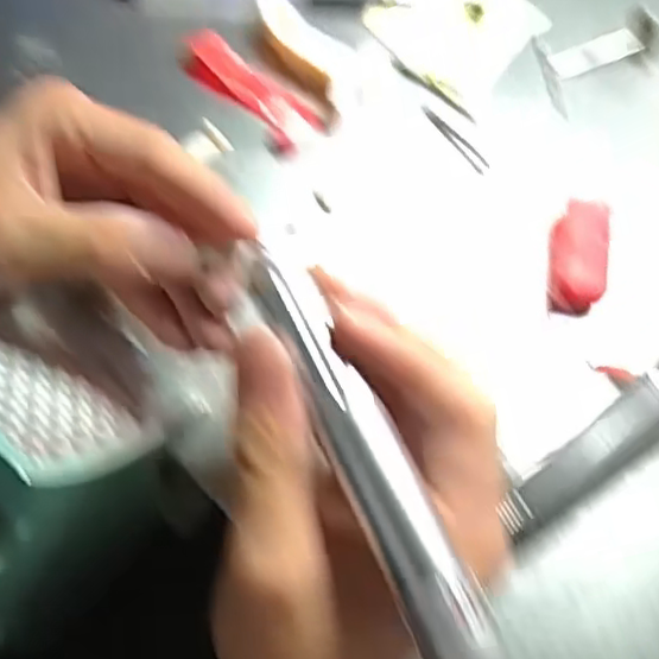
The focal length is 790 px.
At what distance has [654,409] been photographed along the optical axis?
0.268m

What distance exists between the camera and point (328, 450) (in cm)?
18.8

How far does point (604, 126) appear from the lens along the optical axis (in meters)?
0.372

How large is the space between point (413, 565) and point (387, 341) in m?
0.053

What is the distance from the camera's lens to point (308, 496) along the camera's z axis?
0.186 m

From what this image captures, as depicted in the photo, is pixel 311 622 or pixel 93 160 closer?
pixel 311 622

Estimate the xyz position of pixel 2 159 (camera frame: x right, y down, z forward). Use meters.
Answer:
(-0.097, -0.050, 0.230)

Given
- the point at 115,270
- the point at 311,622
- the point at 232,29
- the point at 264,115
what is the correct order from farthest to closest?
the point at 232,29 → the point at 264,115 → the point at 115,270 → the point at 311,622

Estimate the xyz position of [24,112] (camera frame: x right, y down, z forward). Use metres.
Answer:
(-0.094, -0.067, 0.240)

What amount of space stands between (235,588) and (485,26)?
0.280 meters

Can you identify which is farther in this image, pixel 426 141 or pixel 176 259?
pixel 426 141

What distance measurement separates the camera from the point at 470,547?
193 millimetres

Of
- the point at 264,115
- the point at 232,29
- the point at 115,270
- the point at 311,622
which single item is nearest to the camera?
the point at 311,622

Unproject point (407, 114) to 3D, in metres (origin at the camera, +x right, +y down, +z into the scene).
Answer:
(0.033, -0.091, 0.335)

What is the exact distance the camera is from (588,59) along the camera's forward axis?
0.360 metres

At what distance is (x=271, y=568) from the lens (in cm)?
18.2

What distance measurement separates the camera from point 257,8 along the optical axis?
1.104ft

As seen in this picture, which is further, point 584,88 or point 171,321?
point 584,88

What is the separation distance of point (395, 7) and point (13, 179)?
208 mm

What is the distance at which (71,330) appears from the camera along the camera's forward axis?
0.904 feet

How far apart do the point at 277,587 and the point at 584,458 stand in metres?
0.129
